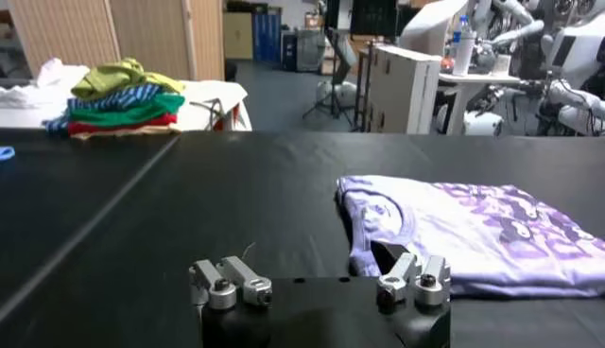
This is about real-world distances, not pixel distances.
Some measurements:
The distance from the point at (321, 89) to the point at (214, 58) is 1976 millimeters.
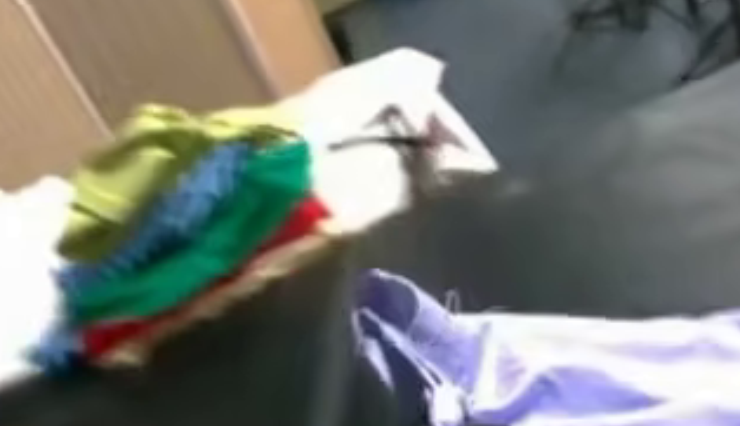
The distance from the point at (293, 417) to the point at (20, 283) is 549 millimeters.
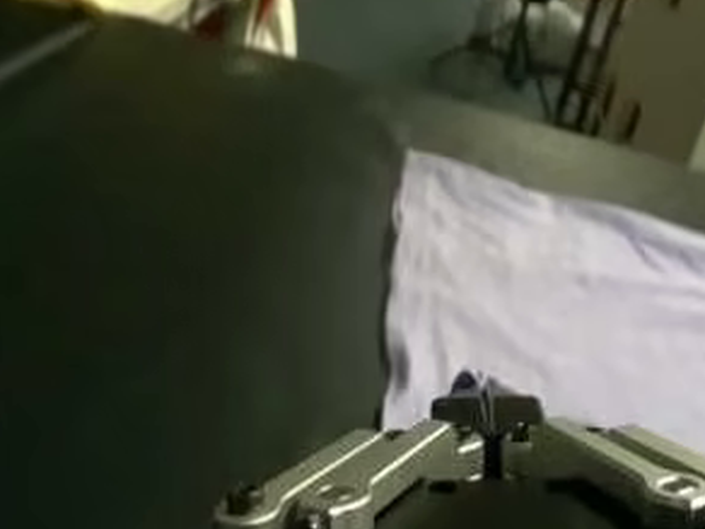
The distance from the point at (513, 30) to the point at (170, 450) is 3621 millimeters.
